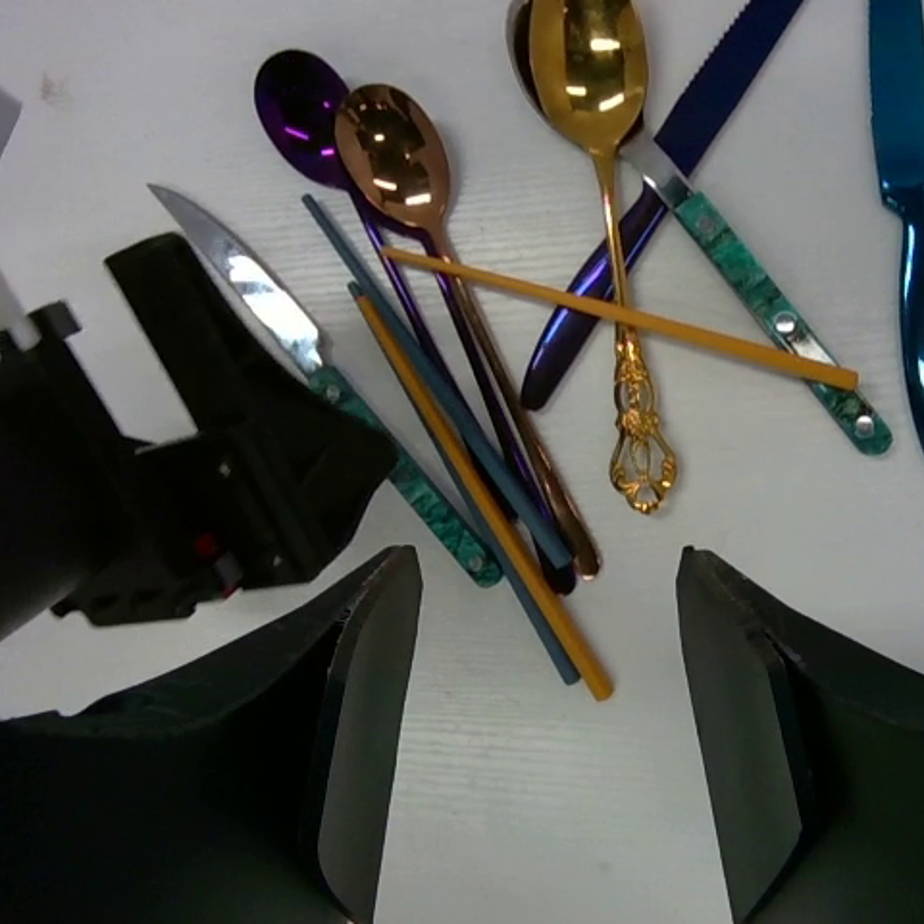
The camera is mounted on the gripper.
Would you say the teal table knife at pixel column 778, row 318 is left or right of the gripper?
I'd say right.
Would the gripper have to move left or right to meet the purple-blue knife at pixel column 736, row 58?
Right for the purple-blue knife at pixel column 736, row 58.
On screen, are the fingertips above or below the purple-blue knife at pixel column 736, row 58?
In the camera image, the fingertips are below the purple-blue knife at pixel column 736, row 58.
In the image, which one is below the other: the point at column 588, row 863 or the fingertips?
In the image, the point at column 588, row 863 is below the fingertips.
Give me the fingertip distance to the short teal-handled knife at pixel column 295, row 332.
The gap is 213 millimeters.
